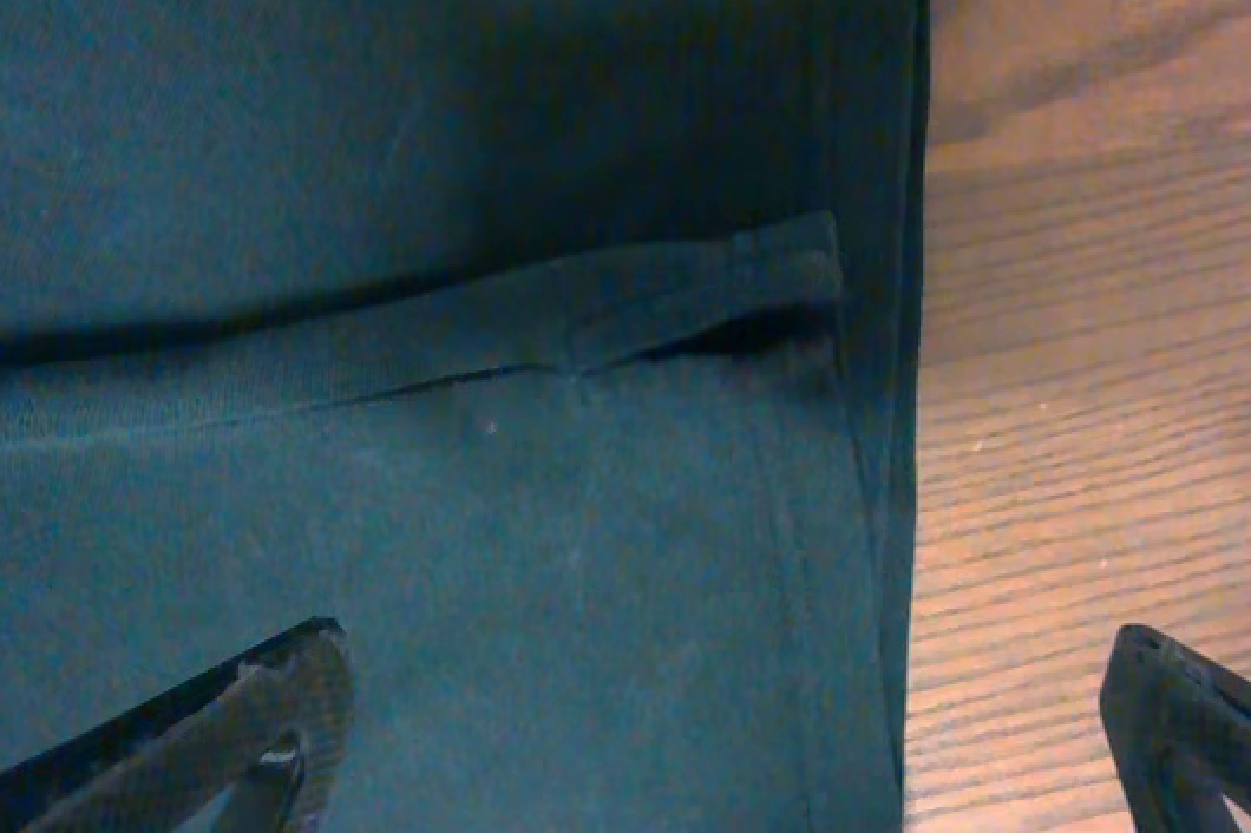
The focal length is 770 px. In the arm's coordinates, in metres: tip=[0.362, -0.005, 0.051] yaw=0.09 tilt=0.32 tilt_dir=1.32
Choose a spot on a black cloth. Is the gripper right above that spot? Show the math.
Black cloth: pixel (284, 156)
Where the gripper would land: (691, 539)
Error right in the image: about -0.074 m
Error up in the image: about 0.074 m
Image right, in the arm's axes = (cos(yaw), sin(yaw)) = (cos(0.09), sin(0.09)) = (0.996, 0.090)
Image up, in the arm's axes = (-sin(yaw), cos(yaw)) = (-0.090, 0.996)
Move = error right * image right + error up * image up = -0.074 * (0.996, 0.090) + 0.074 * (-0.090, 0.996) = (-0.080, 0.067) m
Goal = tip + move = (0.362, -0.005) + (-0.080, 0.067) = (0.282, 0.062) m
Distance to move = sqrt((-0.080)^2 + 0.067^2) = 0.104 m
Lined up (within 0.02 m)? 0.104 >= 0.02, so no
